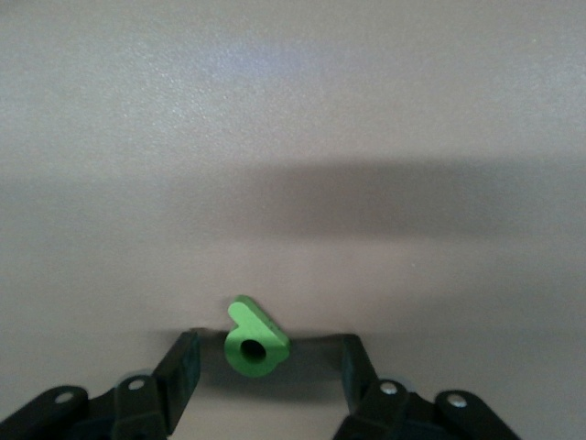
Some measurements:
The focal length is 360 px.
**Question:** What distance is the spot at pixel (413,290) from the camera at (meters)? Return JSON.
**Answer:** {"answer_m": 0.144}

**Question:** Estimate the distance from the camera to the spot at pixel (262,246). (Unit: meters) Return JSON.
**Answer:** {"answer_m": 0.145}

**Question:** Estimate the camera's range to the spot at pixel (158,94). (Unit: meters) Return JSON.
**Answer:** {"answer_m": 0.137}

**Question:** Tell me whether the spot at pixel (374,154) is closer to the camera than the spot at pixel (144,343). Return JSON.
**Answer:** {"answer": true}

